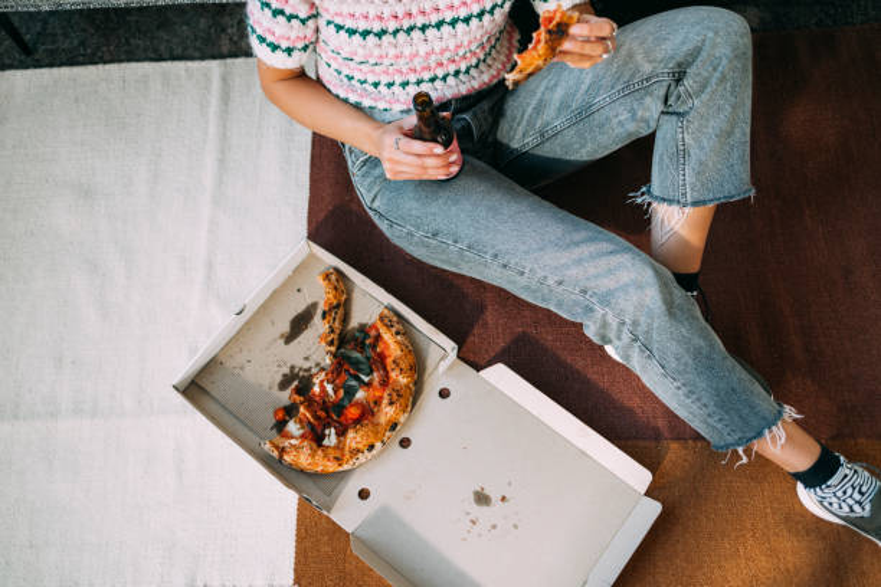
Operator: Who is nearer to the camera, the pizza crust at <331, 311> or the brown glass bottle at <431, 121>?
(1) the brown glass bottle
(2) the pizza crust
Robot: 1
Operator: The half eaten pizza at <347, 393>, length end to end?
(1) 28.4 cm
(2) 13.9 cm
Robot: 1
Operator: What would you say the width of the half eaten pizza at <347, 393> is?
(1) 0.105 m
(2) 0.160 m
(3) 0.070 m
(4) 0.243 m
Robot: 2
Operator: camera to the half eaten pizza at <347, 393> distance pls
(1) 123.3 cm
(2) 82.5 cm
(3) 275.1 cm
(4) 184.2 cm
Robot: 1
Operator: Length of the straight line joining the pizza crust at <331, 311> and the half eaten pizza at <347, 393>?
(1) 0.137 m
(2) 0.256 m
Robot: 1
